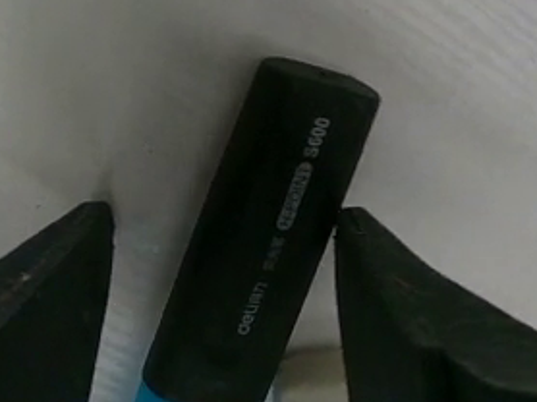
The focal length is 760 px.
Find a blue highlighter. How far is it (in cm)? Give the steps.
Position in the image: (282, 178)
Endpoints: (180, 268), (298, 313)
Size in pixels = √((298 − 180)² + (313 − 268)²) = 126 px
Real size ≈ 2.5 cm
Distance from the camera = focal length × real size / size in pixels = 760 × 2.5 / 126 = 15.1 cm
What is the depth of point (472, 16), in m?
0.142
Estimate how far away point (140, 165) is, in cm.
14.5
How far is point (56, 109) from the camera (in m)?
0.137
